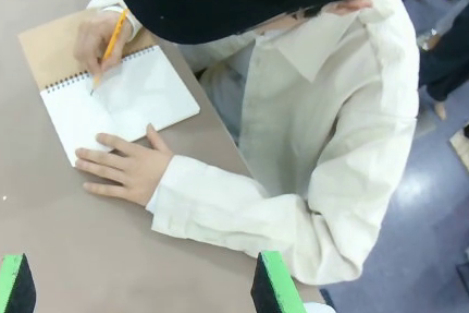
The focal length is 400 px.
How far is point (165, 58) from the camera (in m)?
0.631
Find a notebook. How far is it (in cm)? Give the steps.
Location: (139, 93)
Edges: (42, 101), (164, 52)
Span in pixels = √((164 - 42)² + (101 - 52)²) = 131 px
Physical span ≈ 21.1 cm
Depth = focal length · physical span / span in pixels = 400 · 21.1 / 131 = 64.4 cm
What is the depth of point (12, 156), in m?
0.545
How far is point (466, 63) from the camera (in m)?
1.365
